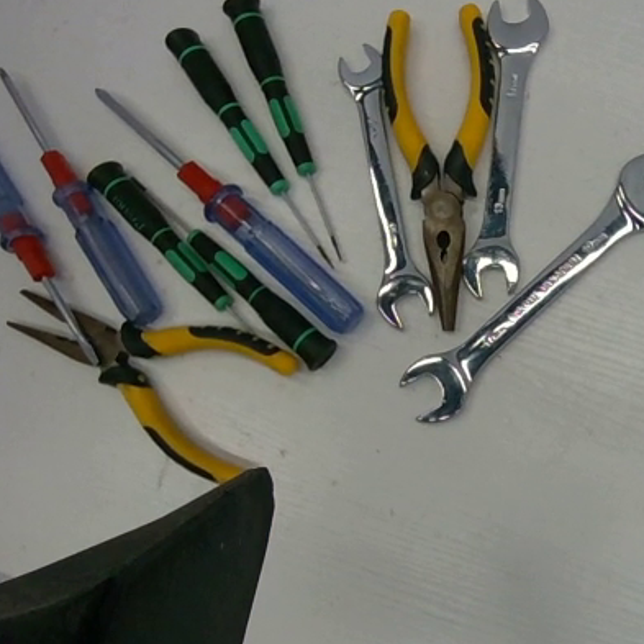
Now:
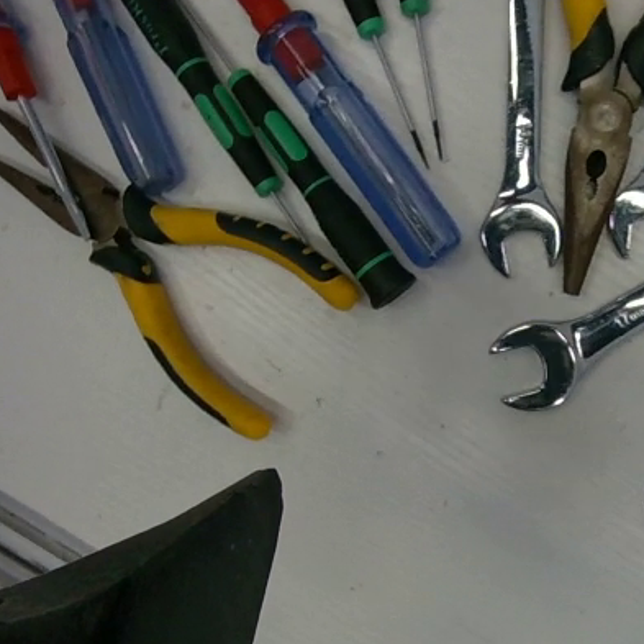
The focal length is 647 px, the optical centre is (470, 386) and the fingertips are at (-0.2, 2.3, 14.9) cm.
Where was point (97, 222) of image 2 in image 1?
[103, 351]
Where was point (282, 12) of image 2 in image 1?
[218, 187]
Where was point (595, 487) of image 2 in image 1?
[501, 471]
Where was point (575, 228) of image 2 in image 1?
[440, 284]
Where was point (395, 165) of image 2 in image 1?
[309, 269]
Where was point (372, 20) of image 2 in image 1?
[279, 182]
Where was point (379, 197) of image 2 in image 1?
[301, 291]
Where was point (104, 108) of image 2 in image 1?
[103, 272]
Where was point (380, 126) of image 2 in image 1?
[295, 246]
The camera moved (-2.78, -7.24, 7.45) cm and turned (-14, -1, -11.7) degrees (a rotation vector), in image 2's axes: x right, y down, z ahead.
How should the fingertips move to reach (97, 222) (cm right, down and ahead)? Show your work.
Same point in image 1: (103, 351)
Lens distortion: small
Corrected for the turn = (103, 351) rotated by (14, 1, 11.7) degrees = (129, 111)
Parallax in y = 111 - 222 = -111 px
Pixels from centre = 111 - 386 = -275 px
Depth = (focal length * move down - pixels from centre * move ahead) / parallax = (647 * (-7.24) - (-275) * 7.45) / (-111) = (-4684.28 - (-2048.75)) / (-111) = -2635.53 / (-111) = 23.7 cm
Right of the camera ≈ -13.8 cm
Down from the camera ≈ -6.1 cm
From the fingertips = (right, down, depth) - fingertips = (-13.8, -6.1, 23.7) - (-0.2, 2.3, 14.9) = (-13.6, -8.4, 8.8) cm
Between the fingers? no
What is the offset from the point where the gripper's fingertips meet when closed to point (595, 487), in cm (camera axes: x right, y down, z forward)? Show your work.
Same point in image 1: (501, 471)
Lens distortion: small
Corrected for the turn = (501, 471) rotated by (14, 1, 11.7) degrees = (510, 319)
Parallax in y = 319 - 487 = -168 px
Pixels from centre = 319 - 386 = -67 px
Depth = (focal length * move down - pixels from centre * move ahead) / parallax = (647 * (-7.24) - (-67) * 7.45) / (-168) = (-4684.28 - (-499.15)) / (-168) = -4185.13 / (-168) = 24.9 cm
Right of the camera = (x - centre x) * depth / focal length = (595 - 470) * 24.9 / 647 = 4.8 cm
Down from the camera = (y - centre y) * depth / focal length = (487 - 386) * 24.9 / 647 = 3.9 cm
From the fingertips = (right, down, depth) - fingertips = (4.8, 3.9, 24.9) - (-0.2, 2.3, 14.9) = (5.0, 1.6, 10.0) cm
Between the fingers? no
